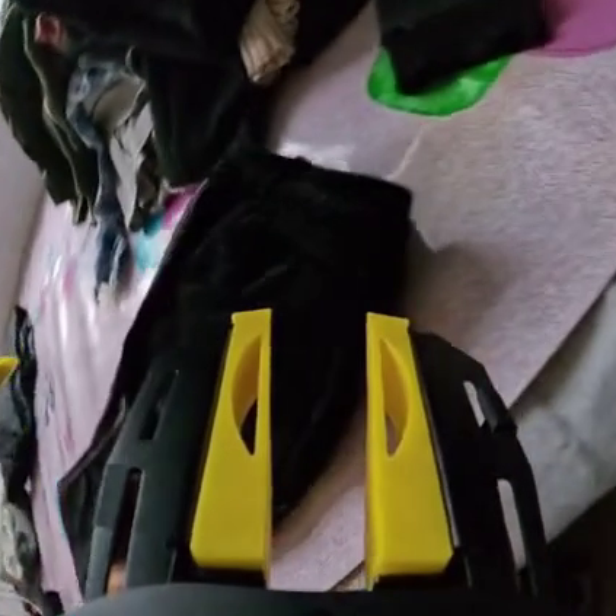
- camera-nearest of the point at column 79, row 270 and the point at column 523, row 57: The point at column 523, row 57.
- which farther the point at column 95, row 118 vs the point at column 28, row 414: The point at column 28, row 414.
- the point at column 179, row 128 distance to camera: 458 millimeters.
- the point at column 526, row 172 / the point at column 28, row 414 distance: 1515 millimeters.
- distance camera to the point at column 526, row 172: 220 millimeters.
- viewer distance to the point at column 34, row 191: 1963 millimeters.
